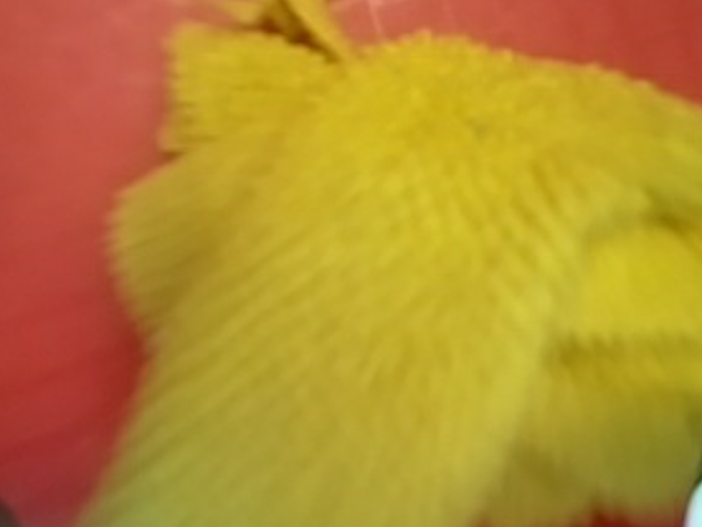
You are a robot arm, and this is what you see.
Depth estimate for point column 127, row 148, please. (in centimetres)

12.7cm

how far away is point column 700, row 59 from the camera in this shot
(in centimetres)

13.4cm

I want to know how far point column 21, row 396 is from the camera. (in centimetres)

12.8cm

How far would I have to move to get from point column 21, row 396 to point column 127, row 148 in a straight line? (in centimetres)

4.1cm

